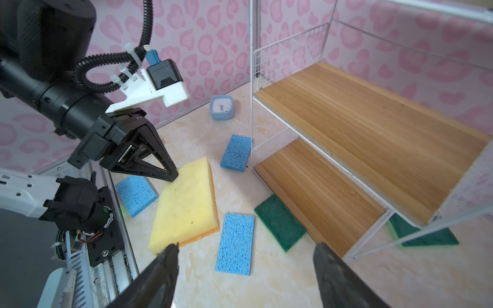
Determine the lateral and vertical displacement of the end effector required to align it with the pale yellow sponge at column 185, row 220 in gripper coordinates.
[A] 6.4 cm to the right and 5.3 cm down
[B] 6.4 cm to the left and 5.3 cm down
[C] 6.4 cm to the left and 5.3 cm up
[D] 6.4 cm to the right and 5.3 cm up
[B]
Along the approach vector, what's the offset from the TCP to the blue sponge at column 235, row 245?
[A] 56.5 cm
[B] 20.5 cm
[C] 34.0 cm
[B]
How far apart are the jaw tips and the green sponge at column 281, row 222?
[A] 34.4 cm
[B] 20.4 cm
[A]
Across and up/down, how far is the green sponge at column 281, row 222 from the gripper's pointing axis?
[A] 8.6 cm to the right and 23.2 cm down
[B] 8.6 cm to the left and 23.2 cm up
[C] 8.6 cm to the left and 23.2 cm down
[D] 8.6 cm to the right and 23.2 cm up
[A]
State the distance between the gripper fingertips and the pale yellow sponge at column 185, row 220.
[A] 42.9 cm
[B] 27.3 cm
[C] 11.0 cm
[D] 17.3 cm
[C]
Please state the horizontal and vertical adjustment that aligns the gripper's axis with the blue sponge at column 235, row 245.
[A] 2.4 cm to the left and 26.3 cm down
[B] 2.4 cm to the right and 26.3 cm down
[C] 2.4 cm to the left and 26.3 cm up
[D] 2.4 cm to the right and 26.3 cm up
[A]
